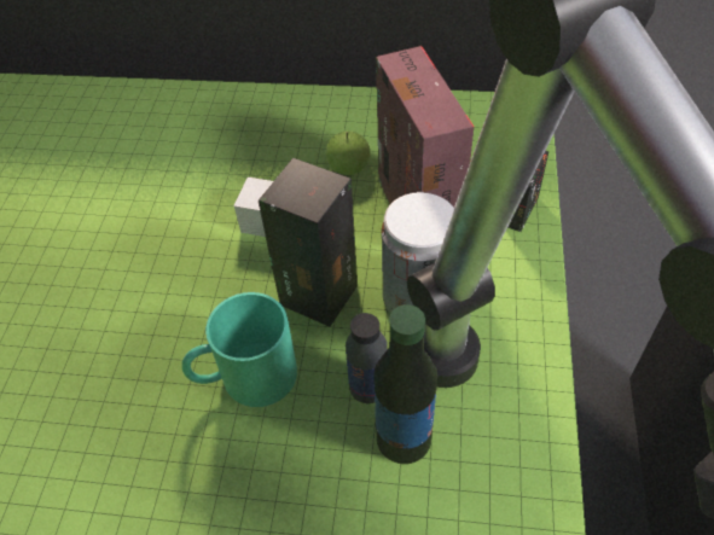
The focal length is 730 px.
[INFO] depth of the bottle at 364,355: 74.6 centimetres
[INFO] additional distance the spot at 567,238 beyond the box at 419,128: 128.2 centimetres
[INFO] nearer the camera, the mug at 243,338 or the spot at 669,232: the spot at 669,232
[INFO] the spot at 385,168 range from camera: 97.3 centimetres
